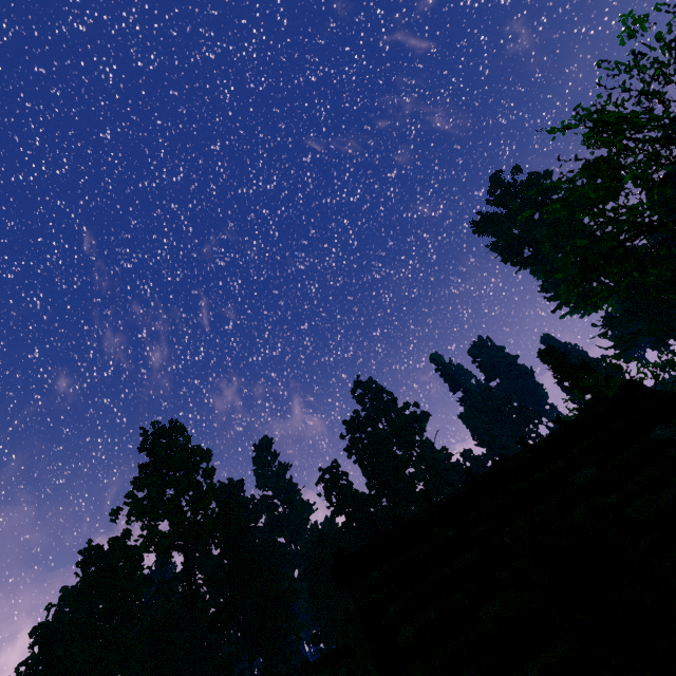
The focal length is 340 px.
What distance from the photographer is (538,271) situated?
76.8 metres

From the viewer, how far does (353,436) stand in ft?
235

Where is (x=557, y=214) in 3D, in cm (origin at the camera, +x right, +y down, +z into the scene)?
(1036, -582, 1598)

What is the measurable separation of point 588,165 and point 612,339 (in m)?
72.2

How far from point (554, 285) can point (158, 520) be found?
299 feet

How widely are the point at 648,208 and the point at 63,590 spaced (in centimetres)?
9463

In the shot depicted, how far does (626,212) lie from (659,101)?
3.67 metres

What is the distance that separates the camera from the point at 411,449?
256ft

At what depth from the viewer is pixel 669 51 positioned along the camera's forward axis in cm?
1040

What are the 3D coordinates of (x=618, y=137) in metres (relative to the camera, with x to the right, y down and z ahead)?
(8.17, -5.83, 9.84)

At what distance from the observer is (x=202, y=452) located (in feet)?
204

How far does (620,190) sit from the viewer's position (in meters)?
15.1

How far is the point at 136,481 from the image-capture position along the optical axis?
192ft

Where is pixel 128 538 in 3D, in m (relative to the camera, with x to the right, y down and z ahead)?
(-35.16, 33.57, 56.69)

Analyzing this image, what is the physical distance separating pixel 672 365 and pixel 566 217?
47584 mm

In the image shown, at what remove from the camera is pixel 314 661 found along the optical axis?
73.9ft

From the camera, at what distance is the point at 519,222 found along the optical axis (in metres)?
76.7
